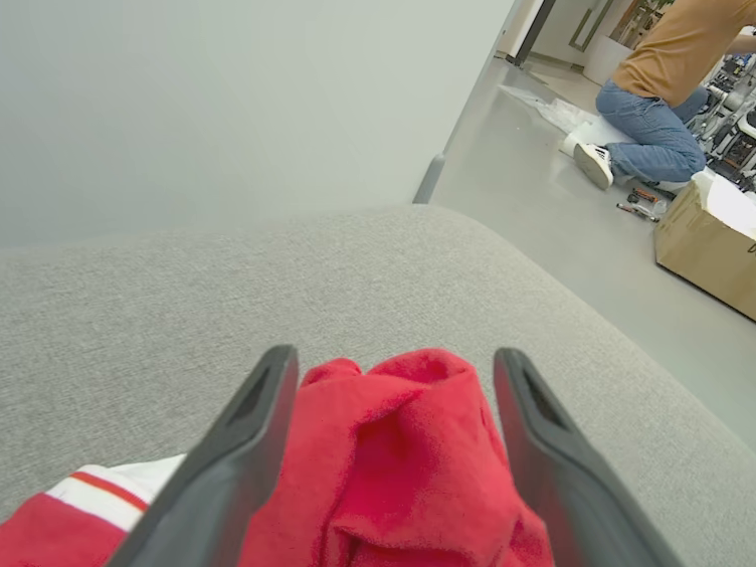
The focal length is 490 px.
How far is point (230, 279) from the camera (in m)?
0.341
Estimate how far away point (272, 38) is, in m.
0.629
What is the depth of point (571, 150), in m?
2.561
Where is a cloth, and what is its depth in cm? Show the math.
Pixel: (664, 158)
Opposite edges: (648, 179), (651, 98)
Size in pixels = sqrt((651 - 648)^2 + (179 - 98)^2) = 81 px
Physical size ≈ 34.9 cm
Depth = focal length * physical size / size in pixels = 490 * 34.9 / 81 = 211.1 cm
